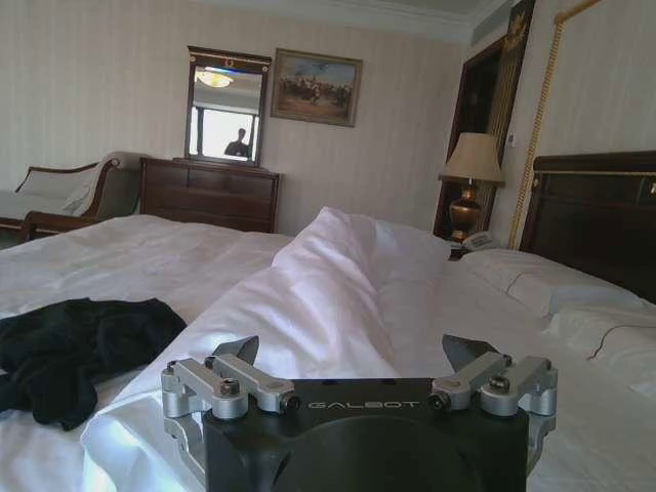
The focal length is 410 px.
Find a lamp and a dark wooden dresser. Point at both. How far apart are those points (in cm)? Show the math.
Lamp: at (475, 161), depth ≈ 252.0 cm
Dark wooden dresser: at (233, 197), depth ≈ 339.5 cm
Difference across the image ≈ 171.9 cm
Depth difference = 339.5 - 252.0 = 87.5 cm
Straight-line distance = √(difference across the image² + depth difference²) = √(171.9² + 87.5²) = 192.9 cm
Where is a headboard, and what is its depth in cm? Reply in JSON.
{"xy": [590, 219], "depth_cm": 176.1}
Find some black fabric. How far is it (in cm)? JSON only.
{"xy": [59, 347], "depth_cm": 60.4}
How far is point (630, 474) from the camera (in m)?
0.61
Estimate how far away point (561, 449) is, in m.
0.65
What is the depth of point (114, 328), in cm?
64.0
